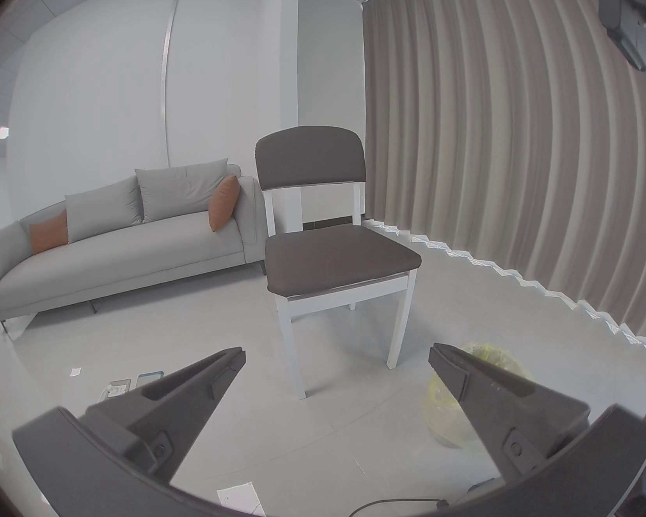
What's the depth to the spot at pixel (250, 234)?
121 cm

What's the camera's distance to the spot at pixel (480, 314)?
88 cm

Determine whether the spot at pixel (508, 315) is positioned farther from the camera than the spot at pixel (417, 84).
No

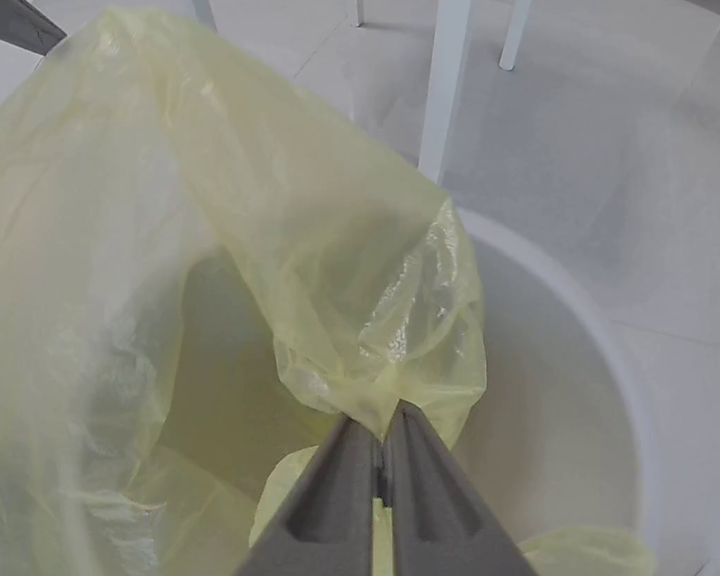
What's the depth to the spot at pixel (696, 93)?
53 cm

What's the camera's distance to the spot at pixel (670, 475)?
29 cm

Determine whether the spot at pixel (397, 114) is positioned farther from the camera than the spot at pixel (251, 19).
No

